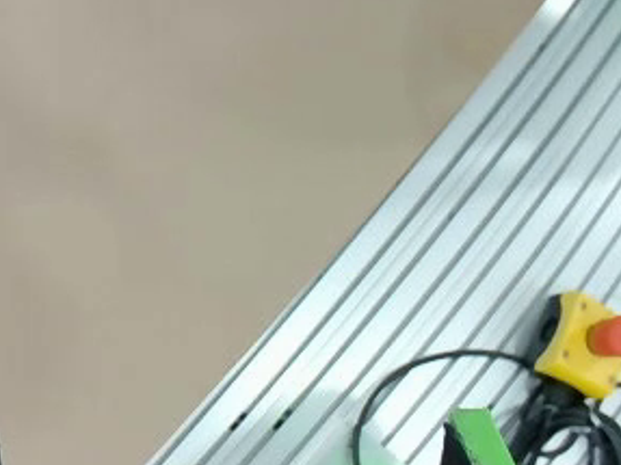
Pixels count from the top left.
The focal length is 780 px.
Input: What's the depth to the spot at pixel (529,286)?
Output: approx. 74.6 cm
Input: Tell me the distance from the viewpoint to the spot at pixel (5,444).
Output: approx. 52.6 cm
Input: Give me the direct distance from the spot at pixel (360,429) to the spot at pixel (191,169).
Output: approx. 29.9 cm
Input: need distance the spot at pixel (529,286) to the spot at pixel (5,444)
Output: approx. 49.5 cm
